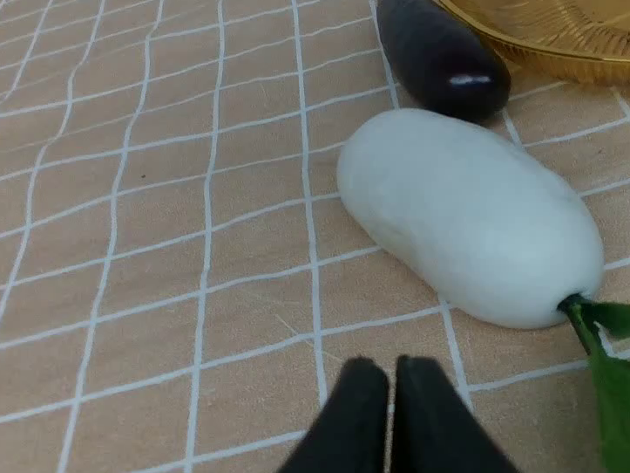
**The spot at pixel (x=207, y=197) further away than the spot at pixel (x=219, y=85)? Format: JSON**
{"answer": false}

**Checking: how far is the spot at pixel (x=99, y=189) from my camera right now? [cm] Format: JSON**
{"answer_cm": 40.9}

**Which is nearer in depth, the spot at pixel (x=531, y=455) or the spot at pixel (x=185, y=209)? Format: JSON**
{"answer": "spot at pixel (x=531, y=455)"}

**what depth is the spot at pixel (x=77, y=248) at
[cm] Format: JSON**
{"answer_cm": 38.1}

**Does the spot at pixel (x=441, y=54) sit beyond the 21 centimeters mark from the camera? Format: JSON**
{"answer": true}

**How far is the spot at pixel (x=77, y=248) located from the spot at pixel (x=99, y=189)? [cm] Format: JSON**
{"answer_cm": 4.1}

